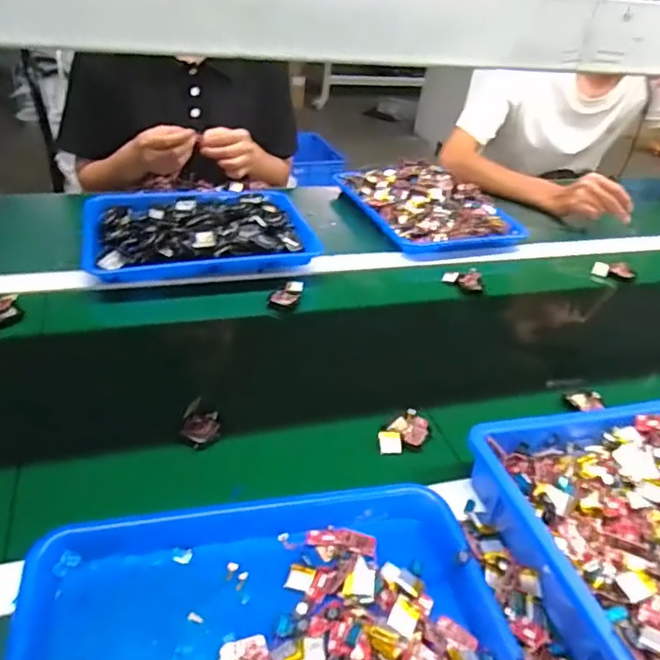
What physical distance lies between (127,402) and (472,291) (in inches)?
31.82

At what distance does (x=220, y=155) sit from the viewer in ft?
3.021

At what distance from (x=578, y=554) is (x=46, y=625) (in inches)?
15.23

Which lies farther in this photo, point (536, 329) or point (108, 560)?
point (536, 329)

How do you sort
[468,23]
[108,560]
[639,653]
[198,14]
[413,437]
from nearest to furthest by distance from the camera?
1. [198,14]
2. [468,23]
3. [639,653]
4. [108,560]
5. [413,437]

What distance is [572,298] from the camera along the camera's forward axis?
4.365 feet

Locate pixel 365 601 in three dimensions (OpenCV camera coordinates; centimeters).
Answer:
(2.6, 19.9, 41.7)

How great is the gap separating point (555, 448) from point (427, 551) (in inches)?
6.46

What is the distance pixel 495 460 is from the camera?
0.484 meters

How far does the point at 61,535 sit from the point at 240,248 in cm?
45.3

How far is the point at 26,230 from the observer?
1.029 metres

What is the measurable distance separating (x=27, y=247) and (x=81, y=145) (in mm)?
226

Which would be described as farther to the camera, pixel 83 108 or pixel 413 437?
pixel 83 108

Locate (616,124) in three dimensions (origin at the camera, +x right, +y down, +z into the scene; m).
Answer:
(0.615, -0.442, 1.239)

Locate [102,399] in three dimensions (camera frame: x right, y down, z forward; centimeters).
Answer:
(-49.1, 14.9, 119.2)

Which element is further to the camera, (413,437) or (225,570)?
(413,437)

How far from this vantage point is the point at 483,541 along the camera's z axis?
1.579 feet

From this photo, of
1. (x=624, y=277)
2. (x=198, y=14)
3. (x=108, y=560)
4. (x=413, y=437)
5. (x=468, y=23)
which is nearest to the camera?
(x=198, y=14)

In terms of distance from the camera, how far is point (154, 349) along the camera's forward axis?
4.054 feet

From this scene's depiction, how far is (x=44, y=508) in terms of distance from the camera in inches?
20.58

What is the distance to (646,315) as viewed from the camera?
1288 mm

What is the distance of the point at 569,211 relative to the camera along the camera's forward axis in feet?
3.342

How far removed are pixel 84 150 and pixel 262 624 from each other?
894 mm
